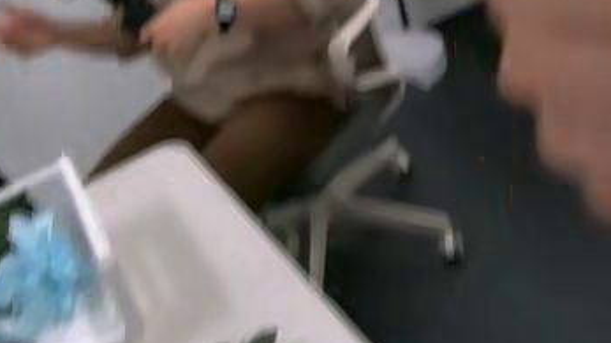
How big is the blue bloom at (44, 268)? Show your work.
True size: about 11.7 cm
Edges: (19, 332), (59, 231)
Apparent size = sqrt((59 - 19)^2 + (332 - 231)^2) = 109 px
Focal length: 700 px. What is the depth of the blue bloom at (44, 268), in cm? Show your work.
Depth = focal length * true size / apparent size = 700 * 11.7 / 109 = 75.1 cm
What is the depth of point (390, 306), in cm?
165.6
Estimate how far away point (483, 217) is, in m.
1.843
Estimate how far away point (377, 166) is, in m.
1.995
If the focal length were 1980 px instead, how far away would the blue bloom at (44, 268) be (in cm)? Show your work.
Depth = focal length * true size / apparent size = 1980 * 11.7 / 109 = 212.5 cm
